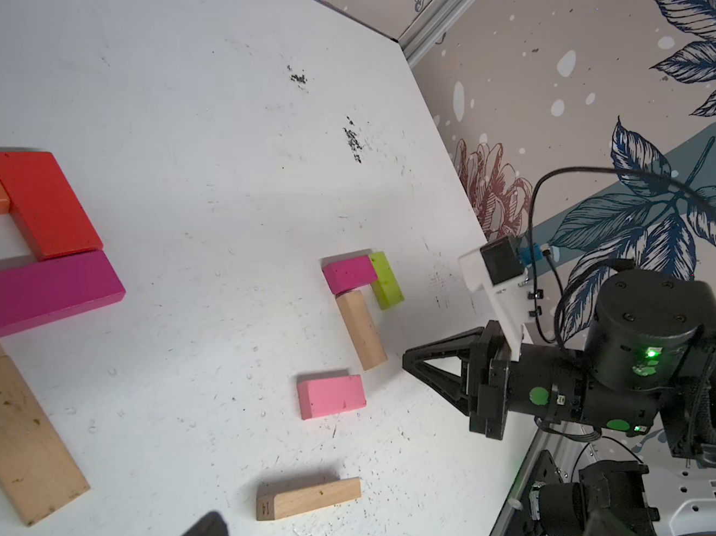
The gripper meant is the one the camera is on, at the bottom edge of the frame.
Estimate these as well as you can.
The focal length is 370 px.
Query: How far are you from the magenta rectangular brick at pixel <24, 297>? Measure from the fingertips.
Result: 231 mm from the fingertips.
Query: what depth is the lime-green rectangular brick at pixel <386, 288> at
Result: I'd estimate 418 mm.
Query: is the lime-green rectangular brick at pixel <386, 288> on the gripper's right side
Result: no
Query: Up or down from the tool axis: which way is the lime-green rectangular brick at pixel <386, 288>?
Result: Shift down.
